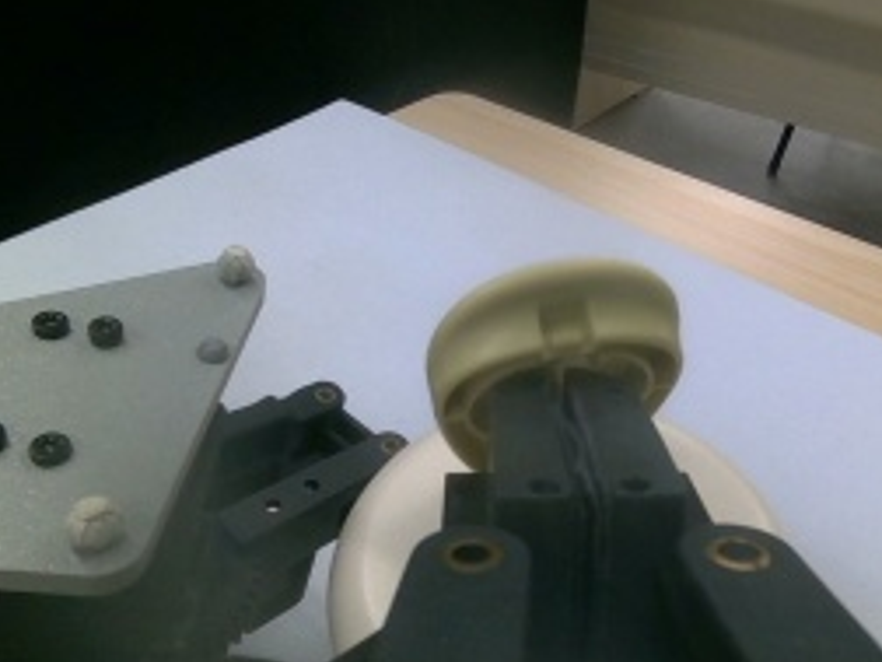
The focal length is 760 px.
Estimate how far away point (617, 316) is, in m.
0.098
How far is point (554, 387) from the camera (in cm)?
9.8
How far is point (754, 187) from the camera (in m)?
1.689
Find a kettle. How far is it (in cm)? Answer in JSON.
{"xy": [379, 558], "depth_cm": 10.6}
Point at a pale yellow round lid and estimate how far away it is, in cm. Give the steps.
Position in the image: (554, 341)
Edge pixels: (431, 391), (677, 309)
Apparent size = √((677 - 431)² + (391 - 309)²) = 259 px
Physical size ≈ 3.5 cm
Distance from the camera = focal length × physical size / apparent size = 760 × 3.5 / 259 = 10.3 cm
